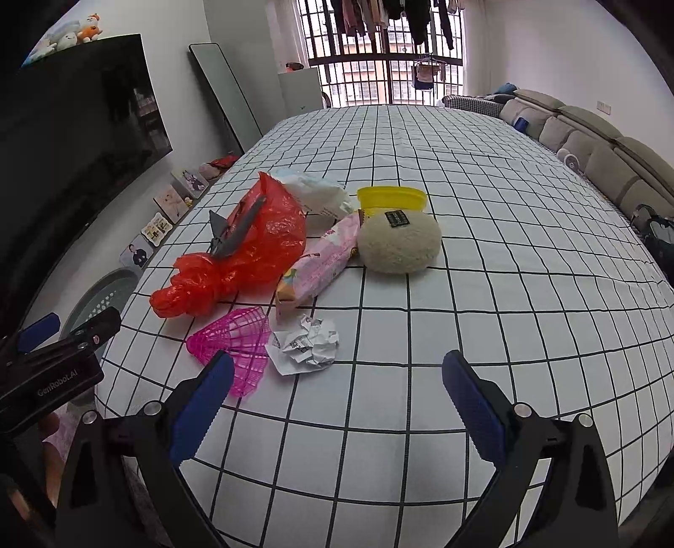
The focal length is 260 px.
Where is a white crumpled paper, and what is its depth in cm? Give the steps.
Pixel: (306, 346)
Edges: (269, 358), (337, 333)
Size in the image = √((337 − 269)² + (358 − 333)²) = 72 px
Physical size ≈ 4.9 cm
Depth = focal length × physical size ÷ size in the image = 260 × 4.9 ÷ 72 = 17.7 cm
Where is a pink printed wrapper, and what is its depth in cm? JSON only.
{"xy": [320, 261], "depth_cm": 21.0}
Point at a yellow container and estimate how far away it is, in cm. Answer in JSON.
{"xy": [392, 198], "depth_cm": 22.6}
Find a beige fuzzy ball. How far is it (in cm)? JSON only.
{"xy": [398, 243], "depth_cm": 20.0}
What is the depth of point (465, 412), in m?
0.08
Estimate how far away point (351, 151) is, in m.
0.45
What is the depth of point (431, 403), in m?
0.15
